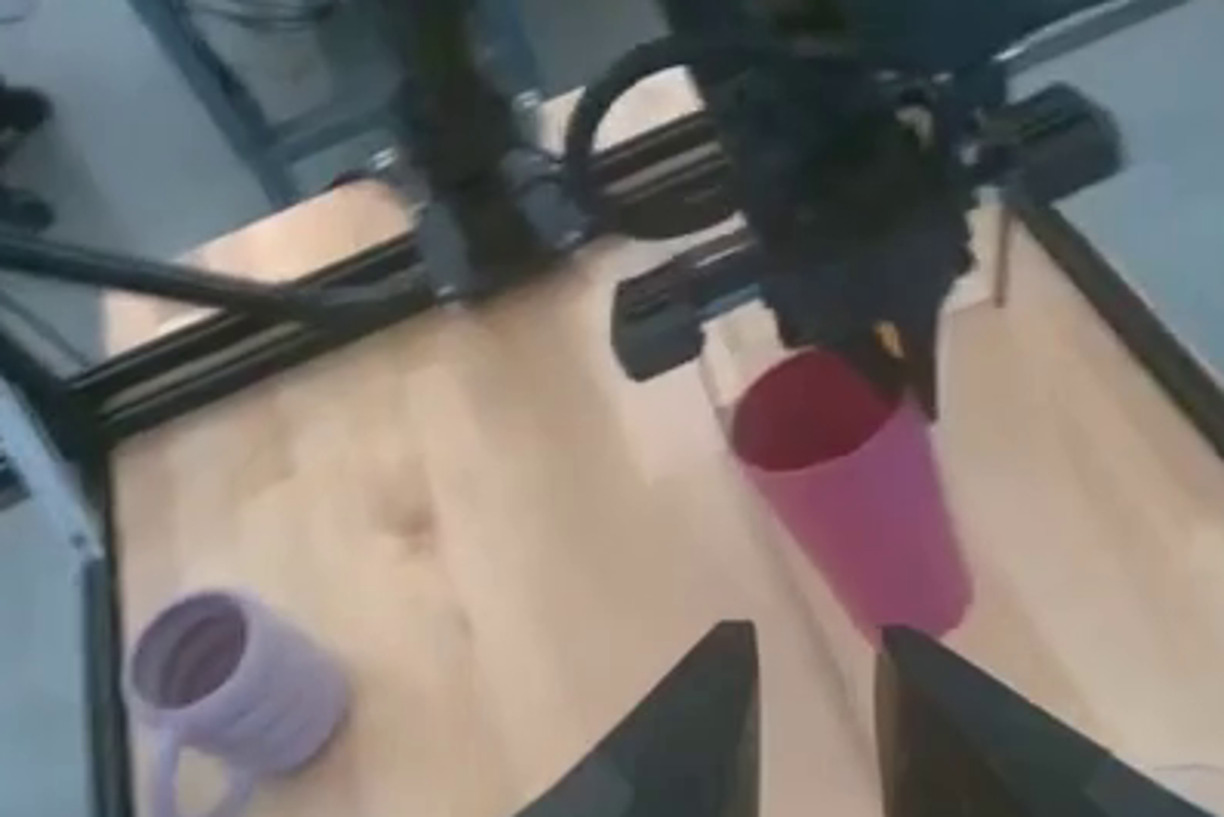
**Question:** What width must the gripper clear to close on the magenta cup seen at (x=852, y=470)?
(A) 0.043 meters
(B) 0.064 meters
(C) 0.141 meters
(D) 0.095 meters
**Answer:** B

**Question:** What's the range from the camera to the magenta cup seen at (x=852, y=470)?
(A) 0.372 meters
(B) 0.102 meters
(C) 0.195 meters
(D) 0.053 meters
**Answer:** A

